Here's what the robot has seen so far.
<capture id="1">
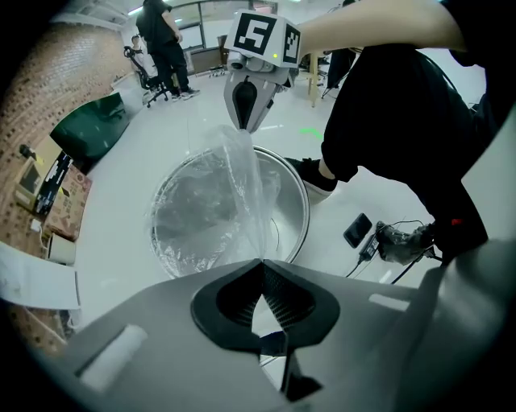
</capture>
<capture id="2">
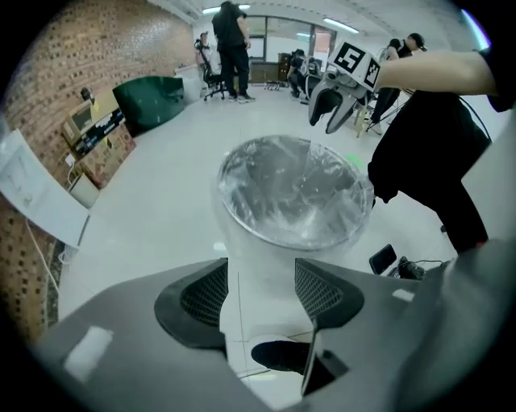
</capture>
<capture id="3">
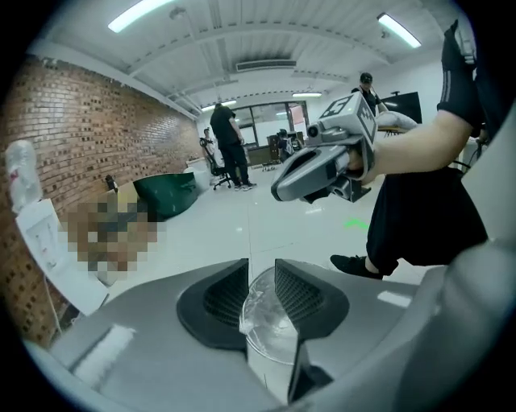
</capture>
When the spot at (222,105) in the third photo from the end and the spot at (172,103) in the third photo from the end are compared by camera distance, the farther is the spot at (172,103) in the third photo from the end.
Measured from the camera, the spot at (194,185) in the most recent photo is 81.8 inches away.
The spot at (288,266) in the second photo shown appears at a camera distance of 14.6 inches.
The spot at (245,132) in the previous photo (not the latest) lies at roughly 33.9 inches from the camera.
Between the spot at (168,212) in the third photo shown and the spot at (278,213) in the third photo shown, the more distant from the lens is the spot at (168,212) in the third photo shown.
